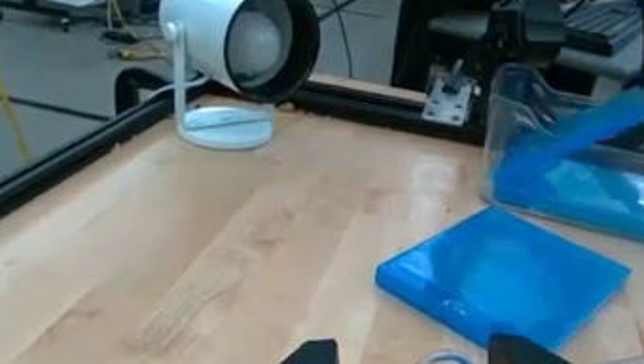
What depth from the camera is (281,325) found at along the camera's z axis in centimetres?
40.9

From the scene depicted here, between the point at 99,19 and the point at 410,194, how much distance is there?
4.082m

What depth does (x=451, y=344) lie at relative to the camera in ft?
1.327

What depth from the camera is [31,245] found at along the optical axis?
469 millimetres

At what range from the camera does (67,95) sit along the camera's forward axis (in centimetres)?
303.7

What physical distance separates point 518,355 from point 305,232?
17.09 inches

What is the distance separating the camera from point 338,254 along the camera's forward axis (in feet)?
1.617

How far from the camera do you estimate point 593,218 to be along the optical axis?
55.8cm

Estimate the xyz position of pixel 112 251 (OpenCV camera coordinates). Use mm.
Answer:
(-158, 53, 470)

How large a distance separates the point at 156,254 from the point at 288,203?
0.140m

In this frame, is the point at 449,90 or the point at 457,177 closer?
the point at 457,177

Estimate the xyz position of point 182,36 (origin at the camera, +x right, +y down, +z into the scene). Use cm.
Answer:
(-13.6, -14.1, 62.6)

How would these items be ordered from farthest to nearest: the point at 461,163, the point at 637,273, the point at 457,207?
1. the point at 461,163
2. the point at 457,207
3. the point at 637,273

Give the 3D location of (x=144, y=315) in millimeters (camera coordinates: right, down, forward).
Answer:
(-117, 89, 406)

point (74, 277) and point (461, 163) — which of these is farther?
point (461, 163)

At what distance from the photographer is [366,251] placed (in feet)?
1.648

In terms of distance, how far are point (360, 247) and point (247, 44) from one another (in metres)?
0.274

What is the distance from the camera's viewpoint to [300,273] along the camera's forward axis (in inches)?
18.32

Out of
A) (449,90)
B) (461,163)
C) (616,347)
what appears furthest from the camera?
(449,90)

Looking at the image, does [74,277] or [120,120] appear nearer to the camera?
[74,277]

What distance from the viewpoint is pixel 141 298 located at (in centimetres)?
42.0

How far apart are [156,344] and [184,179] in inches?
9.25

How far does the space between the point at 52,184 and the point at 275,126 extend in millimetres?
267
